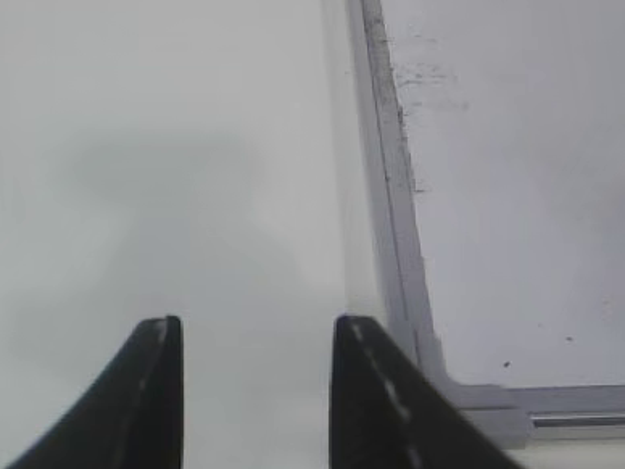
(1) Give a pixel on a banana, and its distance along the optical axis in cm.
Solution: not in frame
(2) What's the spatial distance between the surface at (302, 219) and the white table at pixel (50, 95), in cm?
Solution: 16.3 cm
